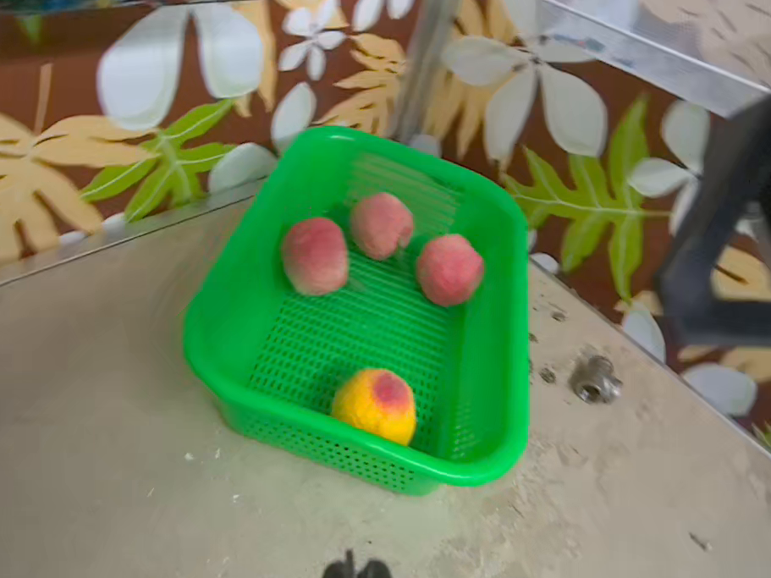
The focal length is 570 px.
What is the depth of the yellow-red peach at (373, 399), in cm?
44.0
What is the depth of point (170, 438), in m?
0.454
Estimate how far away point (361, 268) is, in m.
0.640
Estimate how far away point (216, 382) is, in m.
0.387
